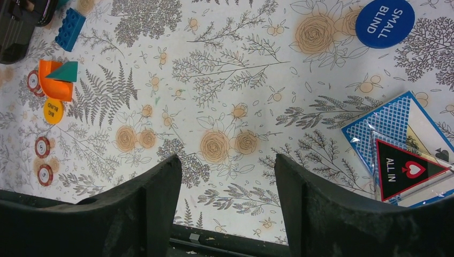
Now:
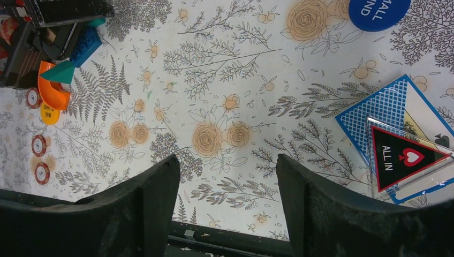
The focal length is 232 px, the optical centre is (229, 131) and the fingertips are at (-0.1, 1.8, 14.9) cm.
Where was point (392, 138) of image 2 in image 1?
[396, 151]
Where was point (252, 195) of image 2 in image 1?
[258, 201]
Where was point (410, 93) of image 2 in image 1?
[412, 108]
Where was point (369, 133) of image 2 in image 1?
[374, 146]
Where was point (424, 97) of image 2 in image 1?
[426, 113]
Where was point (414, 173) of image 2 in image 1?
[415, 184]
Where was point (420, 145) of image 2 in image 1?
[422, 158]
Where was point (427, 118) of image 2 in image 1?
[428, 133]
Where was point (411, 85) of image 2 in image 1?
[414, 101]
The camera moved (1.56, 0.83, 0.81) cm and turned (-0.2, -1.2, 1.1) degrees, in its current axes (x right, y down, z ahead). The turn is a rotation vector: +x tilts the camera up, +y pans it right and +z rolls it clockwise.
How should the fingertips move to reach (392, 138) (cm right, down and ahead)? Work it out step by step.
Same point in image 1: (396, 151)
Lens distortion: small
Without the rotation = (396, 151) rotated by (0.2, 1.2, -1.1) degrees = (404, 147)
Disparity in x = 404 - 392 = 12 px
Pixels from centre = 404 - 229 = 175 px
Depth = (focal length * move right - pixels from centre * move ahead) / disparity = (232 * 1.56 - 175 * 0.81) / 12 = (361.92 - 141.75) / 12 = 220.17 / 12 = 18.3 cm
Right of the camera: about 13.0 cm
Down from the camera: about 0.6 cm
Offset = (right, down, depth) - fingertips = (13.0, 0.6, 18.3) - (-0.1, 1.8, 14.9) = (13.1, -1.2, 3.4) cm
Between the fingers? no
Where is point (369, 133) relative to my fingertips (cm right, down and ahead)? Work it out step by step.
Same point in image 1: (374, 146)
Lens distortion: small
Without the rotation = (374, 146) rotated by (0.2, 1.2, -1.1) degrees = (381, 143)
Disparity in x = 381 - 369 = 12 px
Pixels from centre = 381 - 229 = 152 px
Depth = (focal length * move right - pixels from centre * move ahead) / disparity = (232 * 1.56 - 152 * 0.81) / 12 = (361.92 - 123.12) / 12 = 238.8 / 12 = 19.9 cm
Right of the camera: about 12.2 cm
Down from the camera: about 0.2 cm
Offset = (right, down, depth) - fingertips = (12.2, 0.2, 19.9) - (-0.1, 1.8, 14.9) = (12.3, -1.6, 5.0) cm
Between the fingers? no
